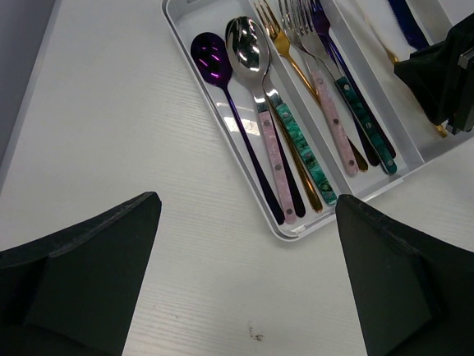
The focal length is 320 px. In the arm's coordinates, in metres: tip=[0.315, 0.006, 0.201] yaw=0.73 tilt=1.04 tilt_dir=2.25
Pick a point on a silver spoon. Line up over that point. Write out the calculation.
Silver spoon: at (248, 43)
Spot straight below the gripper: (238, 207)
Gap right in the image ≈ 0.006 m
Gap up in the image ≈ 0.160 m
Image right, in the arm's axes = (cos(yaw), sin(yaw)) = (cos(0.73), sin(0.73)) = (0.745, 0.667)
Image up, in the arm's axes = (-sin(yaw), cos(yaw)) = (-0.667, 0.745)
Move = gap right · image right + gap up · image up = 0.006 · (0.745, 0.667) + 0.160 · (-0.667, 0.745) = (-0.102, 0.123) m
New position = tip + move = (0.315, 0.006) + (-0.102, 0.123) = (0.213, 0.129) m
Length of the move = √((-0.102)² + 0.123²) = 0.160 m
Already lined up (within 0.02 m)? 0.160 ≥ 0.02, so no
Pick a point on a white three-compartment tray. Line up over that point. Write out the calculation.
White three-compartment tray: at (177, 11)
Spot straight below the gripper: (238, 207)
Gap right in the image ≈ -0.069 m
Gap up in the image ≈ 0.201 m
Image right, in the arm's axes = (cos(yaw), sin(yaw)) = (cos(0.73), sin(0.73)) = (0.745, 0.667)
Image up, in the arm's axes = (-sin(yaw), cos(yaw)) = (-0.667, 0.745)
Move = gap right · image right + gap up · image up = -0.069 · (0.745, 0.667) + 0.201 · (-0.667, 0.745) = (-0.185, 0.104) m
New position = tip + move = (0.315, 0.006) + (-0.185, 0.104) = (0.130, 0.110) m
Length of the move = √((-0.185)² + 0.104²) = 0.212 m
Already lined up (within 0.02 m)? 0.212 ≥ 0.02, so no
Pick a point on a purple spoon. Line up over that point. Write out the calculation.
Purple spoon: at (212, 55)
Spot straight below the gripper: (238, 207)
Gap right in the image ≈ -0.030 m
Gap up in the image ≈ 0.150 m
Image right, in the arm's axes = (cos(yaw), sin(yaw)) = (cos(0.73), sin(0.73)) = (0.745, 0.667)
Image up, in the arm's axes = (-sin(yaw), cos(yaw)) = (-0.667, 0.745)
Move = gap right · image right + gap up · image up = -0.030 · (0.745, 0.667) + 0.150 · (-0.667, 0.745) = (-0.122, 0.092) m
New position = tip + move = (0.315, 0.006) + (-0.122, 0.092) = (0.193, 0.098) m
Length of the move = √((-0.122)² + 0.092²) = 0.153 m
Already lined up (within 0.02 m)? 0.153 ≥ 0.02, so no
